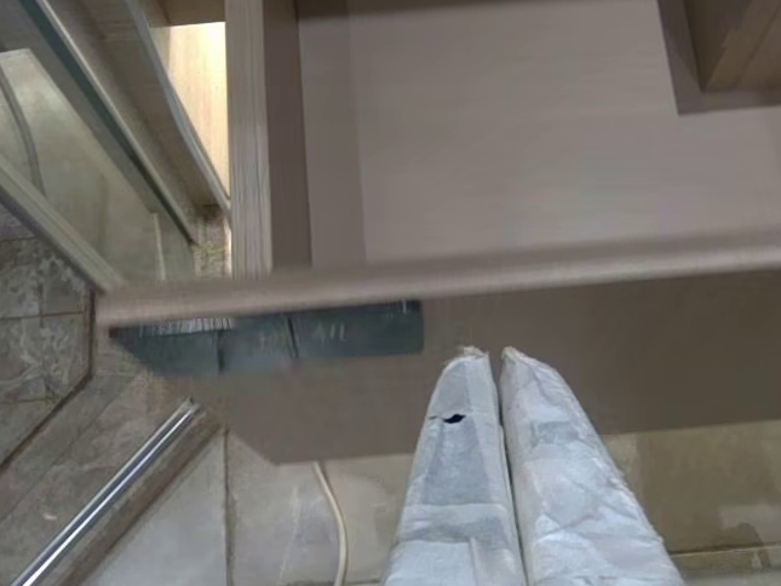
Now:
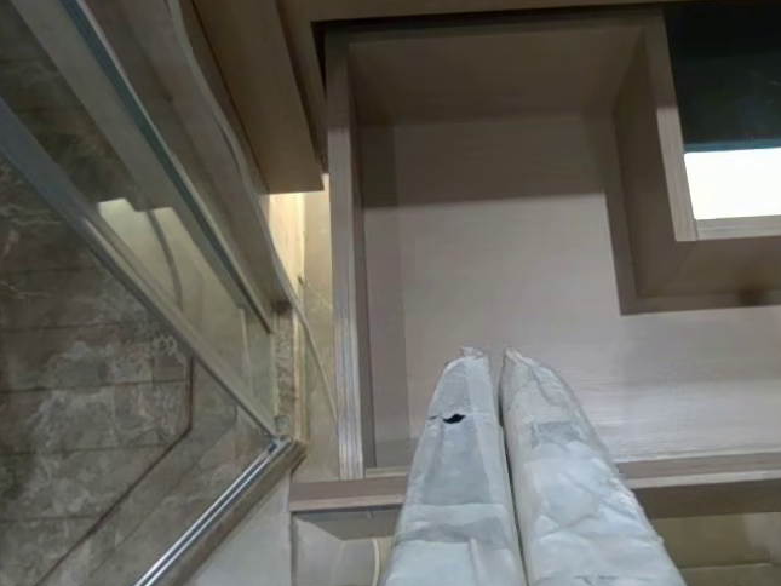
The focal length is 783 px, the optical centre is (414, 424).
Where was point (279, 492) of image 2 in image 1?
[209, 457]
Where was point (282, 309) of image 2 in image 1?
[210, 213]
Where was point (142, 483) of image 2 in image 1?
[23, 450]
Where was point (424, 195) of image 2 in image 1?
[382, 5]
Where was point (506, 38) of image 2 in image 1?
out of view
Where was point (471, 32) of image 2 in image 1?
out of view
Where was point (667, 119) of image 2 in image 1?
out of view
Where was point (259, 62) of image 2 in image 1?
out of view
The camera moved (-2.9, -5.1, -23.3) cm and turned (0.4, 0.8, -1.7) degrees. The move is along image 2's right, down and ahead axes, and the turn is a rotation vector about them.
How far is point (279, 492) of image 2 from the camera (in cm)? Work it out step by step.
Same point in image 1: (209, 457)
Lens distortion: small
Corrected for the turn = (209, 457) rotated by (-0.4, -0.8, 1.7) degrees = (196, 456)
Parallax in x = 196 - 279 = -83 px
Pixels from centre = 196 - 414 = -218 px
Depth = (focal length · move right - pixels from centre · move ahead) / parallax = (783 · (-2.9) - (-218) · (-23.3)) / (-83) = (-2270.7 - 5079.4) / (-83) = -7350.1 / (-83) = 88.6 cm
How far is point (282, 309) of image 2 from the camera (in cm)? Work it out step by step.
Same point in image 1: (210, 213)
Lens distortion: small
Corrected for the turn = (210, 213) rotated by (-0.4, -0.8, 1.7) degrees = (205, 212)
Parallax in y = 212 - 309 = -97 px
Pixels from centre = 212 - 424 = -212 px
Depth = (focal length · move down - pixels from centre · move ahead) / parallax = (783 · (-5.1) - (-212) · (-23.3)) / (-97) = (-3993.3 - 4939.6) / (-97) = -8932.9 / (-97) = 92.1 cm
